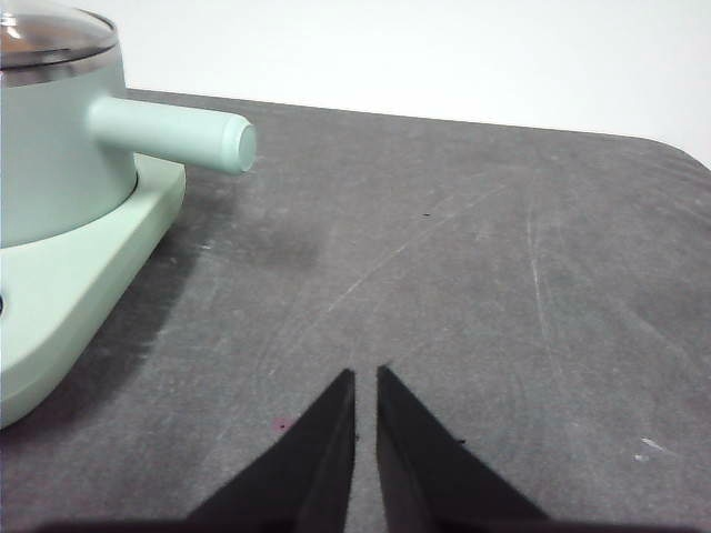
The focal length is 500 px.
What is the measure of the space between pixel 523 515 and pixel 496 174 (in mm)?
517

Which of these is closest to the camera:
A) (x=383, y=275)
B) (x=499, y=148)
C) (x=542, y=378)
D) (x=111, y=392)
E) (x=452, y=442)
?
(x=452, y=442)

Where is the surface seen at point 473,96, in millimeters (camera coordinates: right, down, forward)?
(149, -231, 687)

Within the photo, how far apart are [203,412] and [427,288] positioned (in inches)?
6.89

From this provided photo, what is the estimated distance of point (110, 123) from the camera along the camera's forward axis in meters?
0.262

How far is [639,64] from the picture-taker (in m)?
0.659

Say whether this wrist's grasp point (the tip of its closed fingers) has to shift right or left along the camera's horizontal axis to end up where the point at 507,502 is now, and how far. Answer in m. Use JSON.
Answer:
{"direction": "right", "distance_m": 0.019}

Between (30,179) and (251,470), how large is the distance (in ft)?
0.780

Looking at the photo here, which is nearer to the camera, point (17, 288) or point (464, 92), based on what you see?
point (17, 288)

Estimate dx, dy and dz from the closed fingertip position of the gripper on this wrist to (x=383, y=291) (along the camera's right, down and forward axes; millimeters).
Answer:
(13, -11, 229)

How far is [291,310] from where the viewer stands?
32.5cm

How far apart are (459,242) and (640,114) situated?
0.448 metres

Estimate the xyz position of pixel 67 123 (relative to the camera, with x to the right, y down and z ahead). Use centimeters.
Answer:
(-14.8, -7.0, 25.1)

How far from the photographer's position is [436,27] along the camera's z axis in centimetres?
64.2

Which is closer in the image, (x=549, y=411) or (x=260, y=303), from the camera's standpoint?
(x=549, y=411)

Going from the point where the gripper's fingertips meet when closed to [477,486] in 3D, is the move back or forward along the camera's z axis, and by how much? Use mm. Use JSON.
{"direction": "back", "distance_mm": 51}

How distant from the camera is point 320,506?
0.078 meters

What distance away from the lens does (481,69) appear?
2.192ft

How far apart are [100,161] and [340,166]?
283 millimetres

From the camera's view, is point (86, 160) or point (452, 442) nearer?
point (452, 442)

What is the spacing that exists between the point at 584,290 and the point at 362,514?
24.8cm

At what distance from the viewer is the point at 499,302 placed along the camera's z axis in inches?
13.93

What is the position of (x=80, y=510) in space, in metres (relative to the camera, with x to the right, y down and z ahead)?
(-0.117, 0.101, 0.206)

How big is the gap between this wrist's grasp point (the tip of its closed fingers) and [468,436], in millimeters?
154

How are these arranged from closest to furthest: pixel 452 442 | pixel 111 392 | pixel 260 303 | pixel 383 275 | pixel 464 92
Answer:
pixel 452 442
pixel 111 392
pixel 260 303
pixel 383 275
pixel 464 92

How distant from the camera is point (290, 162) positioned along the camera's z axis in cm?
52.1

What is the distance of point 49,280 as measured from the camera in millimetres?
240
